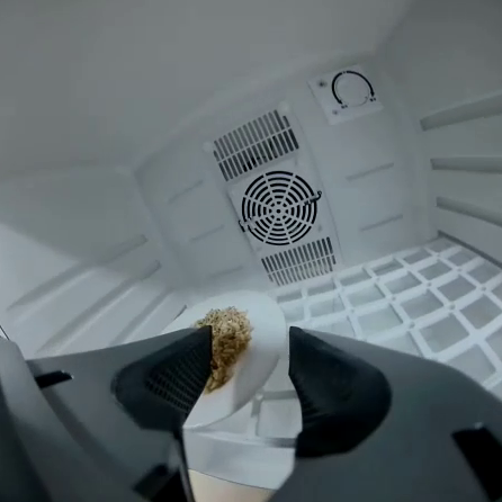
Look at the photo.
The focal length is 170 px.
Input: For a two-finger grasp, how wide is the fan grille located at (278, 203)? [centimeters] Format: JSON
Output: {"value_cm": 8.1}
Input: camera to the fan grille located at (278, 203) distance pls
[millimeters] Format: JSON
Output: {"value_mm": 173}
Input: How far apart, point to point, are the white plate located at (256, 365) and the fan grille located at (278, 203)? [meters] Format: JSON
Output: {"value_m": 0.149}
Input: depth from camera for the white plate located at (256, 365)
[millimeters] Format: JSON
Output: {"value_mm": 109}
